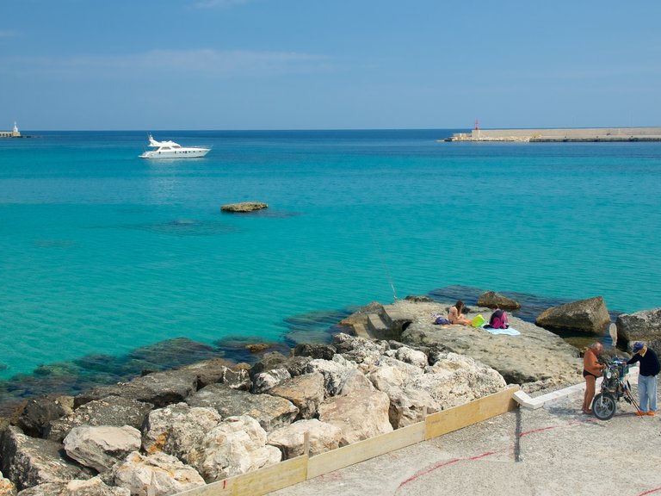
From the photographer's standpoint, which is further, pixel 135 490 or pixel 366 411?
pixel 366 411

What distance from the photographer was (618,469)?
10661 mm

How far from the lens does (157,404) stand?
12929 mm

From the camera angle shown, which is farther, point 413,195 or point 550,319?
point 413,195

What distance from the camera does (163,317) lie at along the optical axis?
71.7 ft

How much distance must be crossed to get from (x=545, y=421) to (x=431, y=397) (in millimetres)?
1984

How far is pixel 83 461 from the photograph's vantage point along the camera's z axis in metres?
10.1

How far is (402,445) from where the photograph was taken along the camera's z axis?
11.4 m

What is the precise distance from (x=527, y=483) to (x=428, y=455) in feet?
5.16

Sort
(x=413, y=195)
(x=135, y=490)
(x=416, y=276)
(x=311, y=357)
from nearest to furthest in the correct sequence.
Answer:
(x=135, y=490) < (x=311, y=357) < (x=416, y=276) < (x=413, y=195)

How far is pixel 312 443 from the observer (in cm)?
1087

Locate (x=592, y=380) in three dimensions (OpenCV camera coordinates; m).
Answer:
(4.65, 2.35, 12.74)

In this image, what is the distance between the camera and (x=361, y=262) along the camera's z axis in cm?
3101

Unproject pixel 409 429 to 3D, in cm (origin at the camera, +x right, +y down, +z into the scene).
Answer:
(126, 291, 1144)

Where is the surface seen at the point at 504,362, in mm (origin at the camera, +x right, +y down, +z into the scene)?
(3974, 2603, 16311)

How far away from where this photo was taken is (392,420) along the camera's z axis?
12.4 meters

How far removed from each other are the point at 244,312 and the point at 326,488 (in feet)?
42.7

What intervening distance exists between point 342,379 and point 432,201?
136ft

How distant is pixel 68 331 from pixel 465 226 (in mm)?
26134

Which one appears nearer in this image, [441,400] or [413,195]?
[441,400]

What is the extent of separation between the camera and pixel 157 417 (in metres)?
11.0

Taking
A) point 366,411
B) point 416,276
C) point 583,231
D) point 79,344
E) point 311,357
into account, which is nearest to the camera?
point 366,411

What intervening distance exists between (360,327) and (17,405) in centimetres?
975
